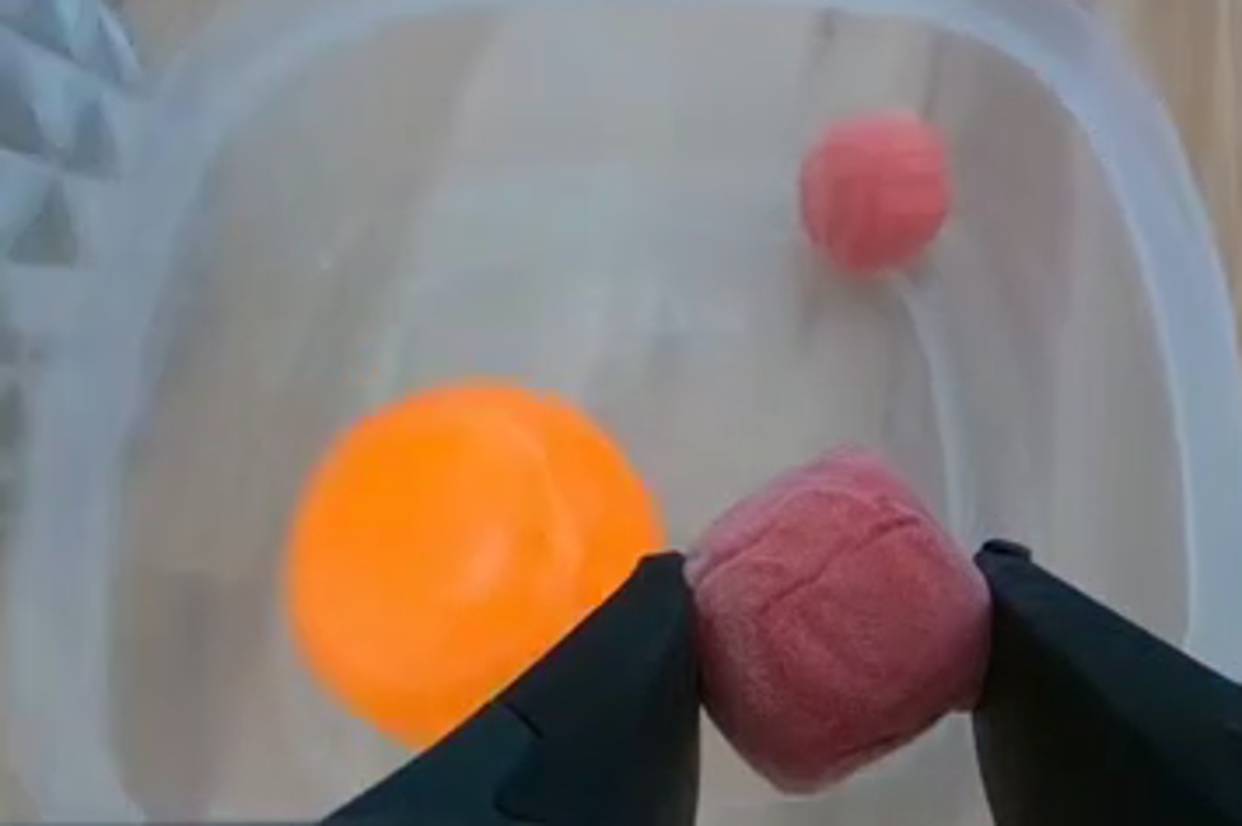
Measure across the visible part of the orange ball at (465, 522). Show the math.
Real span ≈ 5.0 cm
Endpoints: (305, 658), (589, 419)
Span in the image = sqrt((589 - 305)^2 + (658 - 419)^2) = 371 px
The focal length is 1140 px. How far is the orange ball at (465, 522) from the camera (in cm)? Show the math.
Depth = focal length * real span / span in the image = 1140 * 5.0 / 371 = 15.4 cm
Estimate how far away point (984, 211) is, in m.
0.230
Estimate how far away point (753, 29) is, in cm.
24.8
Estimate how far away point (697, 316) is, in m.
0.218
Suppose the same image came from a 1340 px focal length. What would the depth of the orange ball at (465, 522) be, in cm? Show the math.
Depth = focal length * real span / span in the image = 1340 * 5.0 / 371 = 18.1 cm
